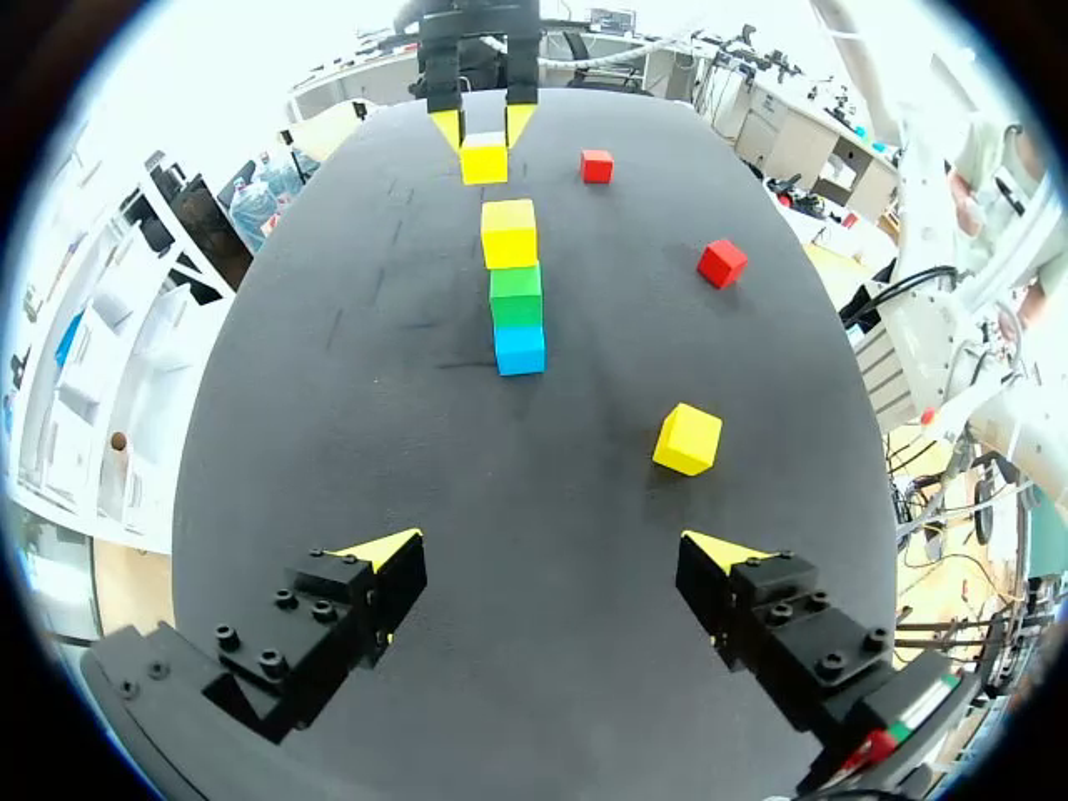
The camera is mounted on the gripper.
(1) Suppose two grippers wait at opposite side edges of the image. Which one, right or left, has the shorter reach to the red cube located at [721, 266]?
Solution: right
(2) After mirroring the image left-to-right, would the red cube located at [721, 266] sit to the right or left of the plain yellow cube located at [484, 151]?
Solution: left
